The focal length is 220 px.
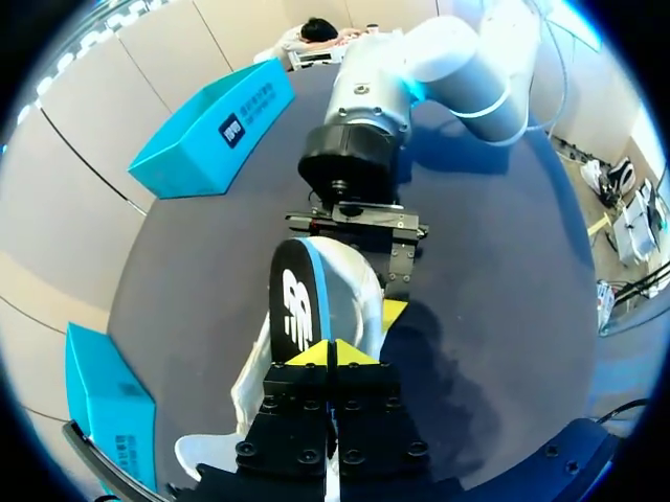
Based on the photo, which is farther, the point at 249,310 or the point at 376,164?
the point at 249,310

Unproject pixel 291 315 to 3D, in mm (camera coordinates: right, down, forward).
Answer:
(-25, 35, 125)

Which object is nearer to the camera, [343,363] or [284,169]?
[343,363]

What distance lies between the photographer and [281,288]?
0.428ft

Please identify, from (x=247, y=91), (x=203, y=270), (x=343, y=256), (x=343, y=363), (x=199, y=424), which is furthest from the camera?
(x=247, y=91)

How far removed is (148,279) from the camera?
337mm

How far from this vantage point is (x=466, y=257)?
0.22 meters

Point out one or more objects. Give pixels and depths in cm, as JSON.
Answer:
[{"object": "upstanding blue insole", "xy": [298, 303], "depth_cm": 11.9}]

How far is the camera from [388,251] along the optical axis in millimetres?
245

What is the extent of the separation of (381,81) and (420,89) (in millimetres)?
50

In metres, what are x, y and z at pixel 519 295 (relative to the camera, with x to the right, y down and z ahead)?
(0.211, 0.044, 0.182)

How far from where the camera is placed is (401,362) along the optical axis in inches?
7.59

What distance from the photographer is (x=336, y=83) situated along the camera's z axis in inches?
7.82

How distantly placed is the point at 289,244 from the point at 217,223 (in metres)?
0.28

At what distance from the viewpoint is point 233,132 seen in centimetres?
34.2

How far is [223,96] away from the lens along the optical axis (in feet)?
0.94

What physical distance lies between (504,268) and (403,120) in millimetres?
196

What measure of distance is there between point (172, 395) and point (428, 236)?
0.44 metres
